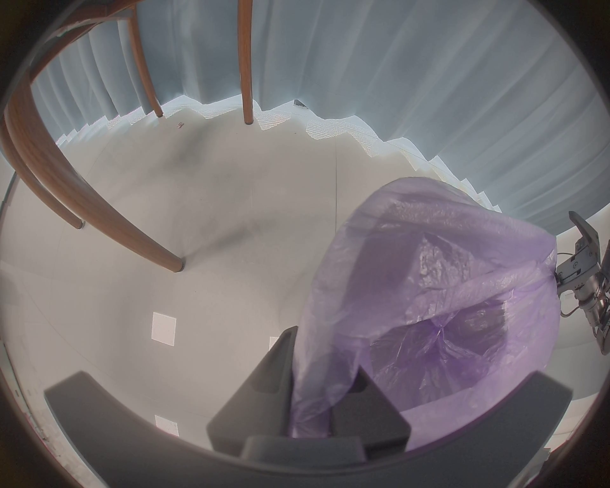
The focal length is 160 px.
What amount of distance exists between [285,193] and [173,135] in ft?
1.282

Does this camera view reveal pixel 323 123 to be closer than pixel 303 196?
No

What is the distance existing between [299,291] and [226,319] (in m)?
0.140

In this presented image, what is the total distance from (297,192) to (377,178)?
248 millimetres

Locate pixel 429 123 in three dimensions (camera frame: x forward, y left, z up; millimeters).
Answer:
(383, -413, 401)

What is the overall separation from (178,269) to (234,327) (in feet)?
0.466

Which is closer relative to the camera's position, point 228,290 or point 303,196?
point 228,290

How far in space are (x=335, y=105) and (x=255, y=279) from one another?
50.5 cm

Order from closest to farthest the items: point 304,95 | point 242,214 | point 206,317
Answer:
point 206,317 < point 242,214 < point 304,95

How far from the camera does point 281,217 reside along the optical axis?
0.330 m

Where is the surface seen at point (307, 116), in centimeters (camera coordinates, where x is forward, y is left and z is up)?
(45.1, -0.9, 41.4)

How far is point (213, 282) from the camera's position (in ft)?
0.874

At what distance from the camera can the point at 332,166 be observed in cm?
40.2

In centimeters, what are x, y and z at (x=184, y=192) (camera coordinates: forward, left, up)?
(30.1, 26.1, 11.3)

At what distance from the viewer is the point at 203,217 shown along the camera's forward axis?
296 millimetres

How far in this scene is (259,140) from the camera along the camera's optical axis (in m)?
0.381

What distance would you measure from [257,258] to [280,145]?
29.9 centimetres

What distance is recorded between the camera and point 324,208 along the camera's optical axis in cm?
35.8

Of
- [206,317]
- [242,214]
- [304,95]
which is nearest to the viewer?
[206,317]

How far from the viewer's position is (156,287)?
23.7 cm

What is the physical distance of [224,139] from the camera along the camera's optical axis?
0.361 m

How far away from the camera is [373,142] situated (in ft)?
1.578

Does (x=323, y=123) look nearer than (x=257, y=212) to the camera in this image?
No
